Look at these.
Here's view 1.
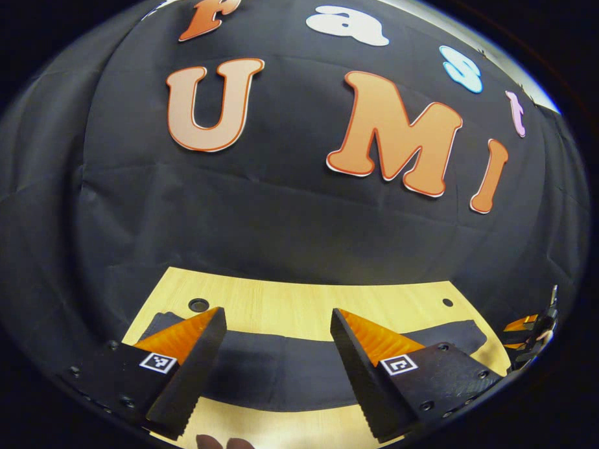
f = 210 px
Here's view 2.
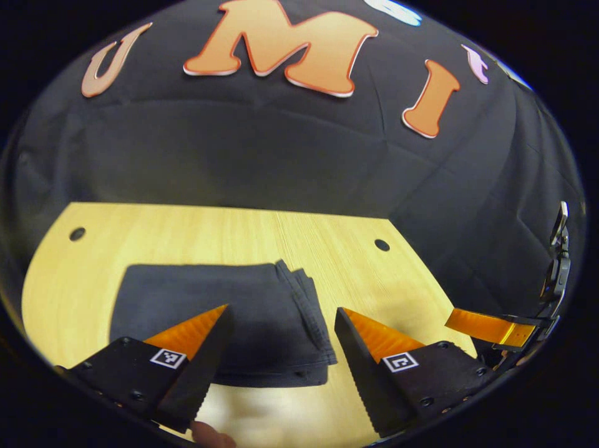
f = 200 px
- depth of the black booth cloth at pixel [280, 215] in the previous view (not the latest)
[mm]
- around 571 millimeters
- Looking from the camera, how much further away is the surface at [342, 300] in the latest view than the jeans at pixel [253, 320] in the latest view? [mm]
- around 89 millimeters
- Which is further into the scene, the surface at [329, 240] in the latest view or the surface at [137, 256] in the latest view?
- the surface at [329, 240] in the latest view
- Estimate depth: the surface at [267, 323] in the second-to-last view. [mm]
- around 472 millimeters
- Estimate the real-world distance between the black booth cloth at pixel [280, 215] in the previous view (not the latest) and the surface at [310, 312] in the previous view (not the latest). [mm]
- around 328 millimeters
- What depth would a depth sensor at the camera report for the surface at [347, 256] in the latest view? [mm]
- around 480 millimeters
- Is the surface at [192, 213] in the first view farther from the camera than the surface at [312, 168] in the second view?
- yes
